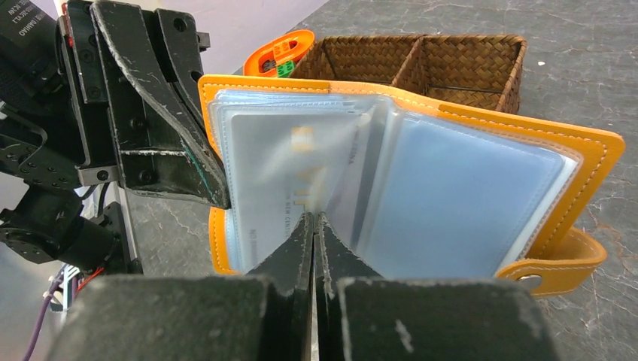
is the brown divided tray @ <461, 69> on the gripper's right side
yes
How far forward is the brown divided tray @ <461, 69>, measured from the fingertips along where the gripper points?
roughly 0.262 meters
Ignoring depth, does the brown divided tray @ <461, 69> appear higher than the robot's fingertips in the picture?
yes
